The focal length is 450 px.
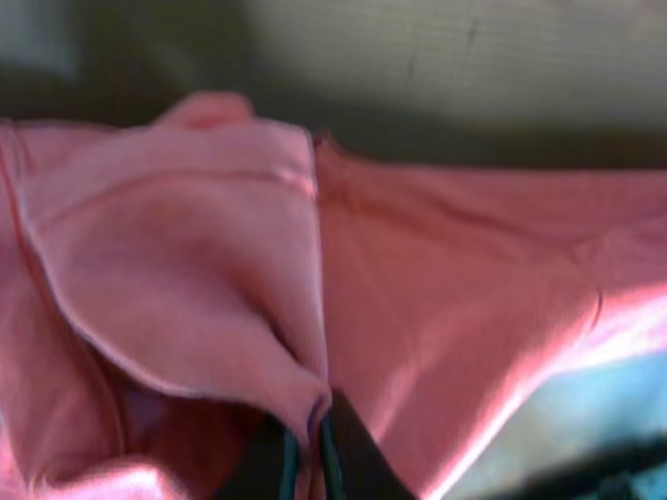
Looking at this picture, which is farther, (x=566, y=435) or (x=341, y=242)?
(x=566, y=435)

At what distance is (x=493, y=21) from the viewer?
23.4 cm

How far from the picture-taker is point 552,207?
0.277m

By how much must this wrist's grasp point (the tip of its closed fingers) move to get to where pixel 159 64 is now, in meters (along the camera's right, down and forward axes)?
(-0.064, -0.108, 0.081)

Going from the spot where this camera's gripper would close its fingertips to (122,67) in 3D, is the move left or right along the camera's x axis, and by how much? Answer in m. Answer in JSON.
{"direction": "left", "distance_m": 0.076}

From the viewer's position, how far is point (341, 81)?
0.692 feet

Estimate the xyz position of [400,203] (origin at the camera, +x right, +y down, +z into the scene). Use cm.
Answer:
(3.4, -2.4, 23.3)

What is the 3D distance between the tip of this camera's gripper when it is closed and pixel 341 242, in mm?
134

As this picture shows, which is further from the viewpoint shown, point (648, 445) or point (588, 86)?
point (648, 445)

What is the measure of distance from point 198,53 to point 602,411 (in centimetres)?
46.3

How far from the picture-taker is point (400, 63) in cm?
22.1

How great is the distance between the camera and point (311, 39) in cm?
19.8

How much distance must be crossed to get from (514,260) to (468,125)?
83mm

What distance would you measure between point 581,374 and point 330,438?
0.395 meters

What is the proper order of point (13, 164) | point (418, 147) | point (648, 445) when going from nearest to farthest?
point (13, 164)
point (418, 147)
point (648, 445)

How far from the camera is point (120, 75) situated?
0.563 ft

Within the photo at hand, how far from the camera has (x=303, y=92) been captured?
0.205 m

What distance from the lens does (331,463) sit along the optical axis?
65 millimetres

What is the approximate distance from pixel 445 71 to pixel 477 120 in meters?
0.035

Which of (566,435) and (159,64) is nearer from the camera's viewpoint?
(159,64)

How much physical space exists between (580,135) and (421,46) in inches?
5.26

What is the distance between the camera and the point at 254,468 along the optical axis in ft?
0.197

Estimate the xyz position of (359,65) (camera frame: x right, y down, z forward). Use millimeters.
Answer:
(12, -86, 212)

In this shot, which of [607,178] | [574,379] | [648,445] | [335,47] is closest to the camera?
[335,47]

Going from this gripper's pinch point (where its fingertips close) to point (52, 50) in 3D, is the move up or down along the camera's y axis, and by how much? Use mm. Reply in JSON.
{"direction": "up", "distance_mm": 107}

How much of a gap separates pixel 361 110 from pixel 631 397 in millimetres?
415

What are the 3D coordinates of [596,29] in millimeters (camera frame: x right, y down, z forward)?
(151, -126, 265)
